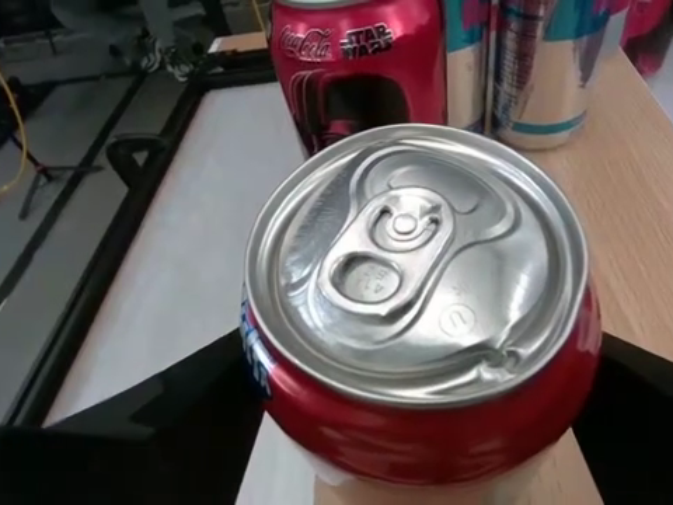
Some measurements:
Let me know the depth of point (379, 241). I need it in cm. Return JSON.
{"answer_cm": 7.6}
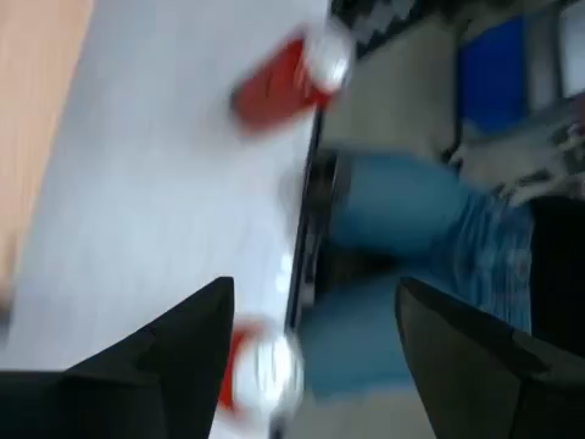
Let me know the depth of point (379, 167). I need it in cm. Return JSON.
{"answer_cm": 67.6}
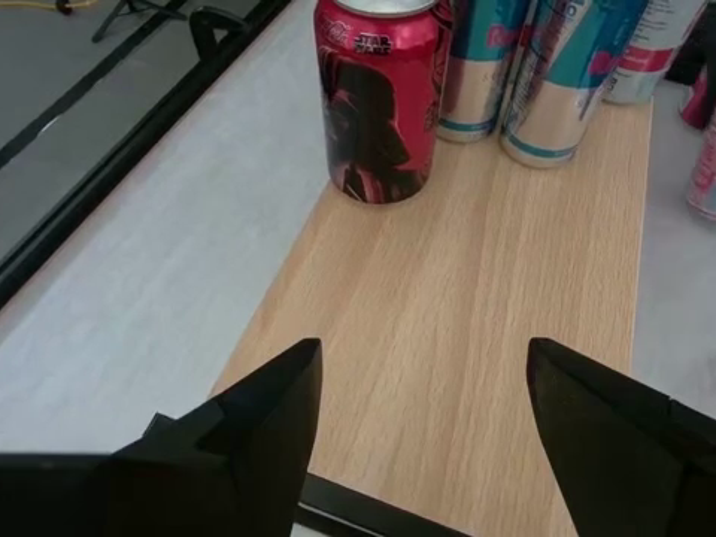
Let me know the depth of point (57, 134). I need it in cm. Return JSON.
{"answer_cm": 176.8}
